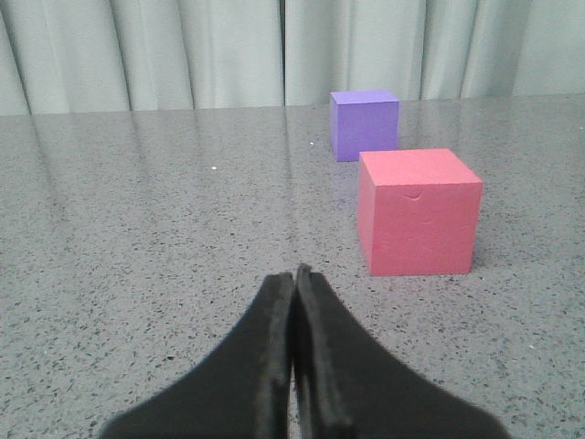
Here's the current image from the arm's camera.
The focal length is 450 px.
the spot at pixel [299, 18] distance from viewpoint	646 millimetres
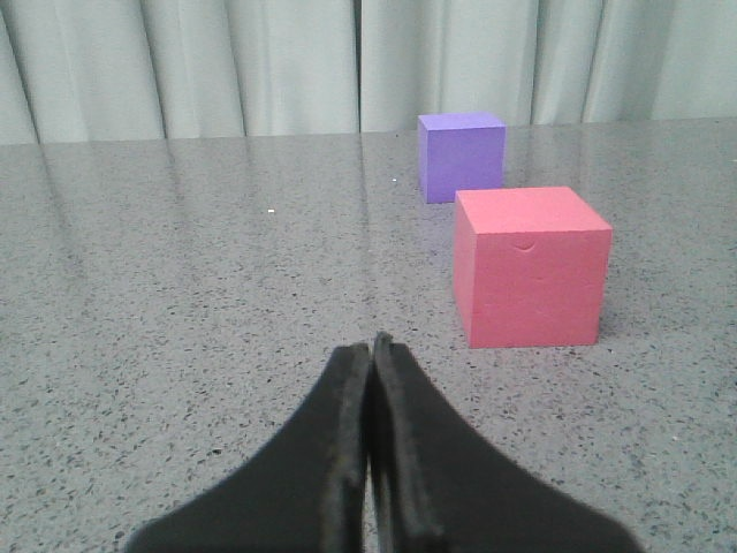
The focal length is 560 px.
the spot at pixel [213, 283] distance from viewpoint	341 millimetres
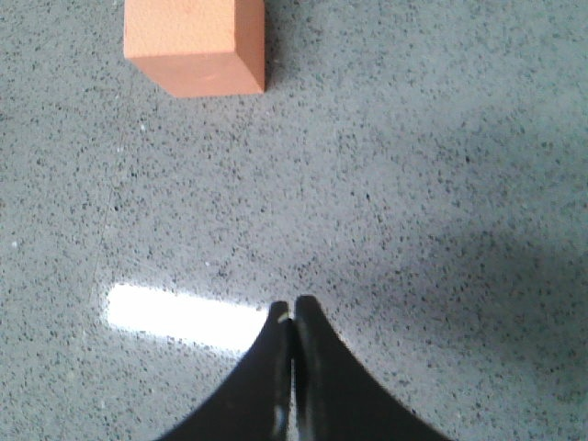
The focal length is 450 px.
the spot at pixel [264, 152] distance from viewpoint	281 millimetres
